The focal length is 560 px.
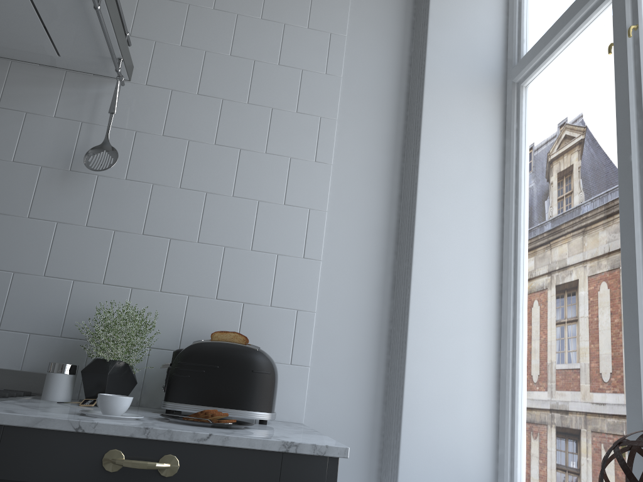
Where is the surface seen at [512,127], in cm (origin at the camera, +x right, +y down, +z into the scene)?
(64, -38, 188)

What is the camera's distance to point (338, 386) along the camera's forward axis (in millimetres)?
1697

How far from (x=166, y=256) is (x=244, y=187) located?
0.33 metres

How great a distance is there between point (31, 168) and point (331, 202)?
3.05ft

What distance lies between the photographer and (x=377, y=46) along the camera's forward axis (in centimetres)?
202

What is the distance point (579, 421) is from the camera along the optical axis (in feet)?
4.45

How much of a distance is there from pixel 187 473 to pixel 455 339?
0.97m

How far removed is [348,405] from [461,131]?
97 centimetres

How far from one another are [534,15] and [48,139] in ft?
5.44

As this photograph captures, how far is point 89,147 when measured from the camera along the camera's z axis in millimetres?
1743

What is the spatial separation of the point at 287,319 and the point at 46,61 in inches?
43.7

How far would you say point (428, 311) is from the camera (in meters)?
1.71

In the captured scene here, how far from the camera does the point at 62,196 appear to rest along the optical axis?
1.69 m

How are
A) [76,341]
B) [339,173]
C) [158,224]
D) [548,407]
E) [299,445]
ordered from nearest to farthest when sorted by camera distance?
1. [299,445]
2. [548,407]
3. [76,341]
4. [158,224]
5. [339,173]

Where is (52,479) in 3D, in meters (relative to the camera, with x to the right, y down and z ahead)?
(-0.47, 0.41, 0.96)

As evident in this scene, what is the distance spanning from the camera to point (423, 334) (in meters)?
1.69

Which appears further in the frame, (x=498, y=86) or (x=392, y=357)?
(x=498, y=86)

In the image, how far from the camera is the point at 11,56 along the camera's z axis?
175cm

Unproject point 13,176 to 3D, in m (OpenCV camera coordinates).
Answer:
(-0.93, -0.19, 1.68)

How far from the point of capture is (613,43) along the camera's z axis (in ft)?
4.54

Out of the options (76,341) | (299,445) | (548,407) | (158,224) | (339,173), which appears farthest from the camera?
(339,173)

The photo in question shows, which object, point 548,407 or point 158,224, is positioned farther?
point 158,224

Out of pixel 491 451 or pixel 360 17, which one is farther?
pixel 360 17
